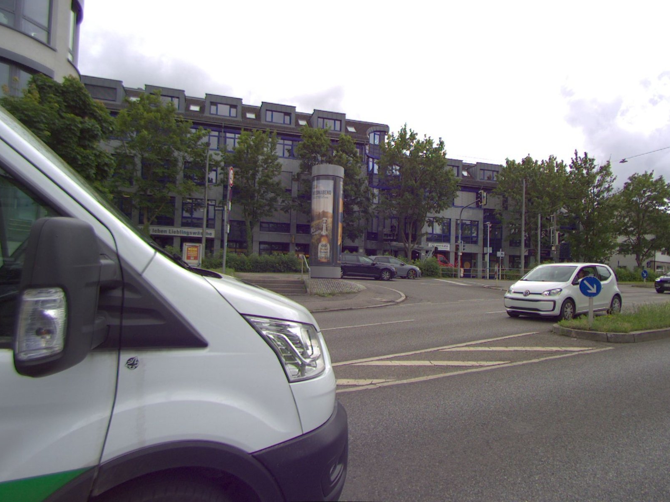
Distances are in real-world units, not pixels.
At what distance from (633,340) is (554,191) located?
43032 millimetres

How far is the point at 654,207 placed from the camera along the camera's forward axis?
168 feet

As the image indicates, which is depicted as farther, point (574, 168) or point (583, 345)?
point (574, 168)

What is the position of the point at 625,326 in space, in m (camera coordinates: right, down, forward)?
(5.56, 1.40, 7.85)

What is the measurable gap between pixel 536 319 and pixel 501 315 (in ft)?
3.03

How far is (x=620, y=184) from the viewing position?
5181 centimetres

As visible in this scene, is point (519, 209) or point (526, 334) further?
point (519, 209)

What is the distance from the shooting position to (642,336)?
767 cm

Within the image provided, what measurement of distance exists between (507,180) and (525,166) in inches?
109

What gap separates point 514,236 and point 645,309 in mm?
43825

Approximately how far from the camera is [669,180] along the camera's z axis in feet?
161

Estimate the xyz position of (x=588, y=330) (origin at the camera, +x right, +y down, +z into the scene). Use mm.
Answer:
(4858, 1472, 7881)

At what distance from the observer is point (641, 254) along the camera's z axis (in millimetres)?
50570

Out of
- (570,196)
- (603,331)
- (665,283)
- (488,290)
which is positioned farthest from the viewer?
(570,196)

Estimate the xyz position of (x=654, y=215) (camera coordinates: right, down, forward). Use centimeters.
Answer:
(3747, -399, 4821)

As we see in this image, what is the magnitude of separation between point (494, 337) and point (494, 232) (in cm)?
4807

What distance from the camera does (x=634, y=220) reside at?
5115cm

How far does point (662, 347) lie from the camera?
6.97m

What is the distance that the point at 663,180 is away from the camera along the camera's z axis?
49.5 meters

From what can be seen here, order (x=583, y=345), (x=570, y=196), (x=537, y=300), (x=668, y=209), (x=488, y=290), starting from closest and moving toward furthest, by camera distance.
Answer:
1. (x=583, y=345)
2. (x=537, y=300)
3. (x=488, y=290)
4. (x=570, y=196)
5. (x=668, y=209)

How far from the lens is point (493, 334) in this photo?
7825 mm

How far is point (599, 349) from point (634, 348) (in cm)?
76

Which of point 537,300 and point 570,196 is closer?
point 537,300
